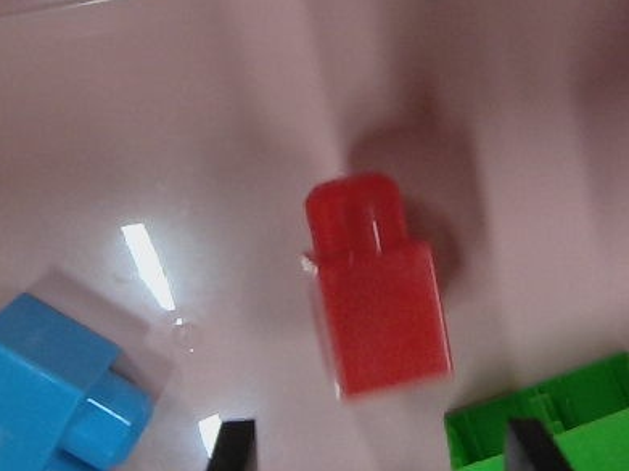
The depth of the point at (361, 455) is 26.0 cm.
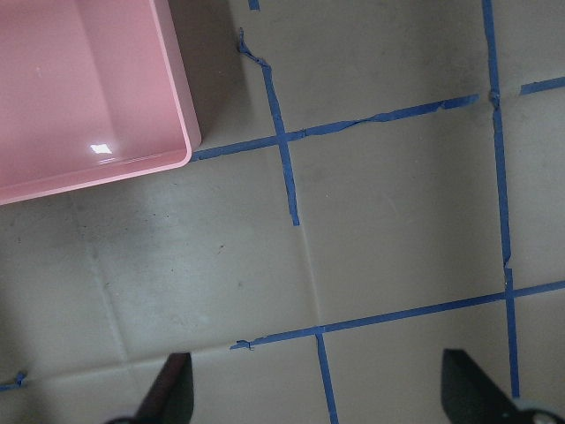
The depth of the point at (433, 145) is 46.0 cm.
